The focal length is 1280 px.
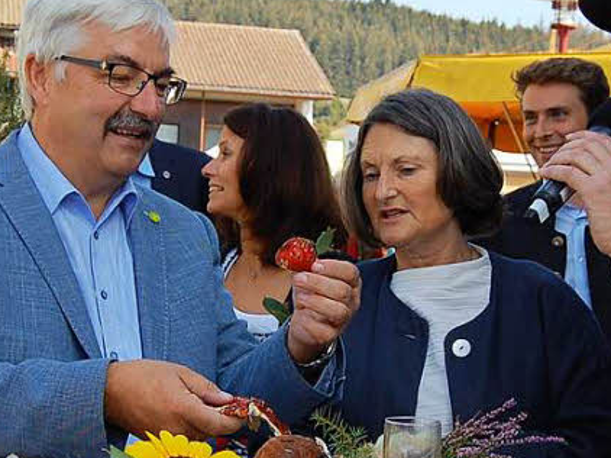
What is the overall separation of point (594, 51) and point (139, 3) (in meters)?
5.81

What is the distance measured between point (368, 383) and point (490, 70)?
6071 mm

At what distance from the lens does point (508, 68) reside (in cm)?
835

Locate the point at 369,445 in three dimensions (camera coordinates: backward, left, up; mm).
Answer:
(-2213, -112, -377)

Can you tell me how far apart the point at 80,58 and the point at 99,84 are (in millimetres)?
61

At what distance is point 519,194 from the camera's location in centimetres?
469

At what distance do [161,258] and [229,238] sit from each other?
2398 millimetres

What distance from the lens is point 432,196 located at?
2868 mm

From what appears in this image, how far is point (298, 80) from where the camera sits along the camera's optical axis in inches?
2543

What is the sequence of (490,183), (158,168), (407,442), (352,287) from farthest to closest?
(158,168) → (490,183) → (352,287) → (407,442)

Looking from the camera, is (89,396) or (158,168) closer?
(89,396)

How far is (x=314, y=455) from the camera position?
7.27ft

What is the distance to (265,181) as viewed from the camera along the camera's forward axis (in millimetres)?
4501

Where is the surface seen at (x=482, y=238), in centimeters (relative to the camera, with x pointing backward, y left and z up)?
(-302, -42, -2)

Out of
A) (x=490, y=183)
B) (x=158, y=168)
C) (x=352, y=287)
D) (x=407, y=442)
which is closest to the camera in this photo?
(x=407, y=442)

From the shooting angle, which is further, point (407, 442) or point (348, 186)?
point (348, 186)

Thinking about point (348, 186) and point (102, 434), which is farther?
point (348, 186)

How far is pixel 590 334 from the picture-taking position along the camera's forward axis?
2.73 meters

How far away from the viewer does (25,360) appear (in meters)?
2.35

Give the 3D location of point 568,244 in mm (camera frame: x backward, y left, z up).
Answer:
(-4266, -889, -50)

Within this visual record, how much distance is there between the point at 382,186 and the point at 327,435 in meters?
0.66

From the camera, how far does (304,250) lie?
8.11 ft

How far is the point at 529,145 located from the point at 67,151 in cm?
283
